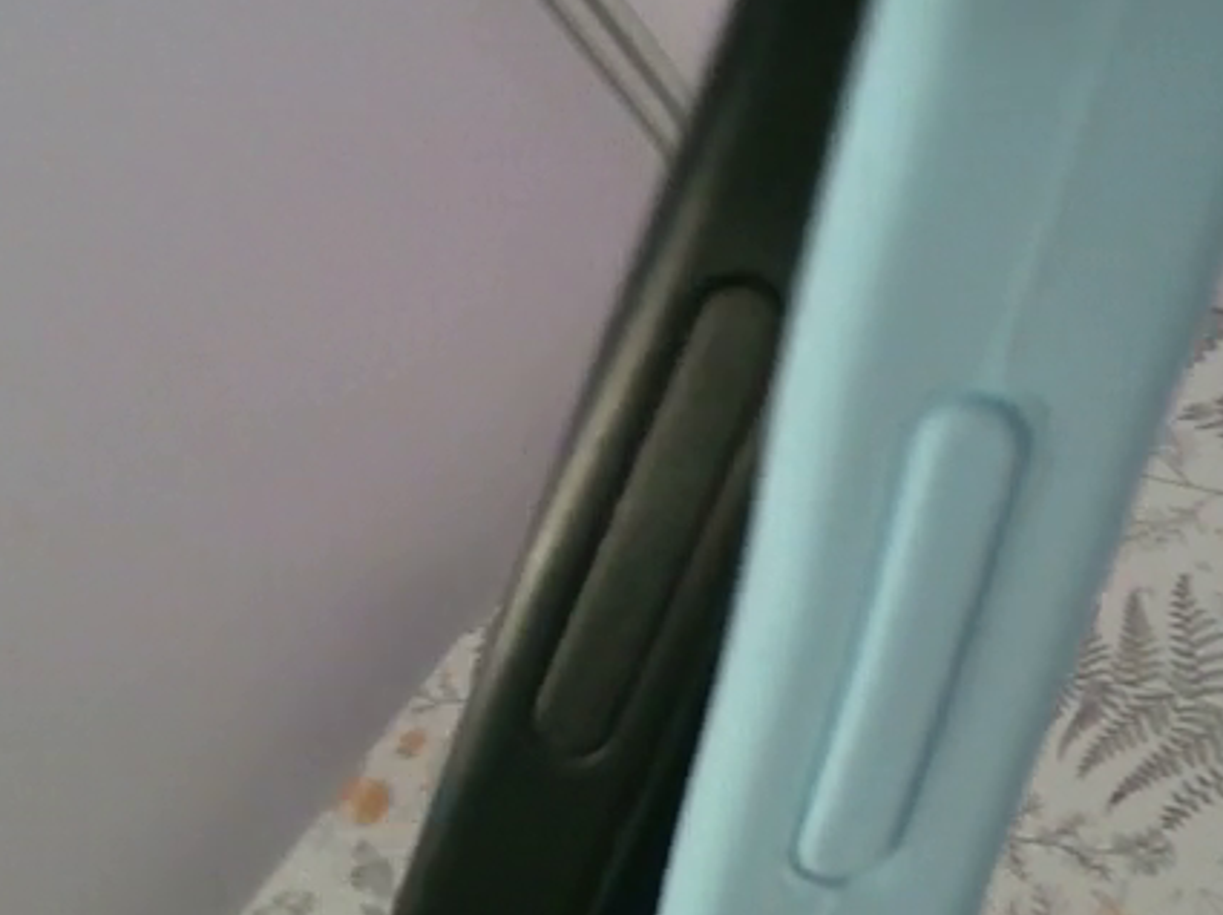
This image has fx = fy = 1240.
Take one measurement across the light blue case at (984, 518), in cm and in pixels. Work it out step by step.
True size ≈ 1.4 cm
Edges: (768, 434), (1106, 566)
Size in the image = √((1106 - 768)² + (566 - 434)²) = 363 px
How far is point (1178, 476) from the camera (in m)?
0.52
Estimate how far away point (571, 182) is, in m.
0.74
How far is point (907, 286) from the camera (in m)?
0.04
